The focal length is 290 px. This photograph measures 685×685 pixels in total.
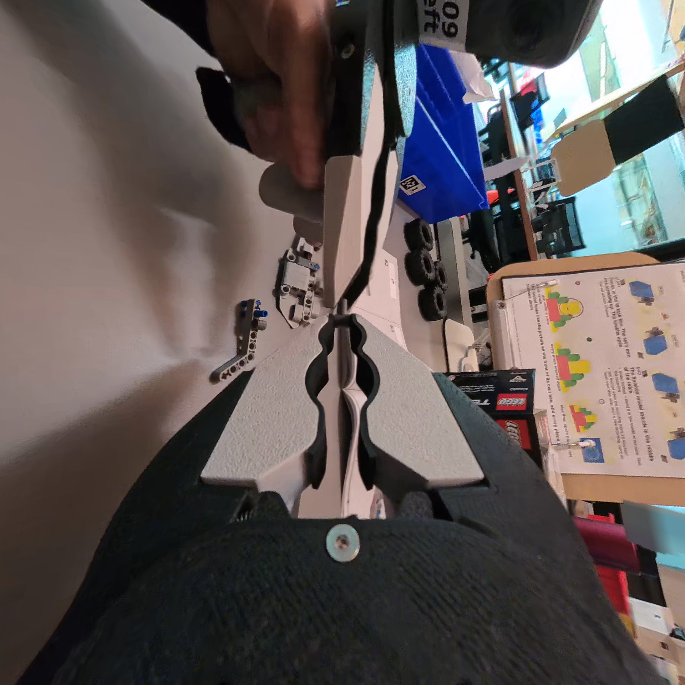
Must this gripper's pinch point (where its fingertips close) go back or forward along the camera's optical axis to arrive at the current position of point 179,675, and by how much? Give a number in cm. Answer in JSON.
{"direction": "back", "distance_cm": 11.6}

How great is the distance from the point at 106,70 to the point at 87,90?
22 mm

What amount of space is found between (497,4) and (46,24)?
9.14 inches

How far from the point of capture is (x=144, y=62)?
191 mm

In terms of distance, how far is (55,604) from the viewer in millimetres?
125

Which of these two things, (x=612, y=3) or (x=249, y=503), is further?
(x=612, y=3)

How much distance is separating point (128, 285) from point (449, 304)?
52.9 centimetres

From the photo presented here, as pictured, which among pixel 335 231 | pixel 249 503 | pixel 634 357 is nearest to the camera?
pixel 249 503

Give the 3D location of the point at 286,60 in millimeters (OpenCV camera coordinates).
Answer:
(-25, -127, 129)

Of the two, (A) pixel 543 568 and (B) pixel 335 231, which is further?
(B) pixel 335 231

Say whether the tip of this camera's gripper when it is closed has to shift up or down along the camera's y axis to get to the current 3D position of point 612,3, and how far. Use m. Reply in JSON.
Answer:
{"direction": "up", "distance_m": 4.558}

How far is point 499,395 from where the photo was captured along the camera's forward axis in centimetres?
34.7

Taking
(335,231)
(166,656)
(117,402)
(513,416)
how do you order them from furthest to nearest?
(513,416)
(117,402)
(335,231)
(166,656)

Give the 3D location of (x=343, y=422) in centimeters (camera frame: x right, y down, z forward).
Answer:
(0.1, 7.9, 28.3)

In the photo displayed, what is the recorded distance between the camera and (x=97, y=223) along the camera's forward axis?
15.8 centimetres

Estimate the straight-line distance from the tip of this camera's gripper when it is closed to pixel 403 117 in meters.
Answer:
0.117

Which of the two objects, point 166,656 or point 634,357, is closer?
point 166,656

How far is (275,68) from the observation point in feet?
0.455

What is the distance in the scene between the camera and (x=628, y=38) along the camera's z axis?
450.7cm

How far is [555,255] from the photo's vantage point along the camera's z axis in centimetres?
221.2

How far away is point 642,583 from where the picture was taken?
1.660 m

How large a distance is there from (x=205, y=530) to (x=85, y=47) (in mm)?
266

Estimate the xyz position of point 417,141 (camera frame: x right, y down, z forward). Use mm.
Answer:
(91, -243, 347)

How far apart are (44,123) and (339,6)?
158mm

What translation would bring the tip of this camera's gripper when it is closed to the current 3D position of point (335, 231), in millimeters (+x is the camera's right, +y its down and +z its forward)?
(-3, -35, -25)

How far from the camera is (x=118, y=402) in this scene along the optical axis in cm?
15.3

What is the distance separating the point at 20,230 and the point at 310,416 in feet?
0.559
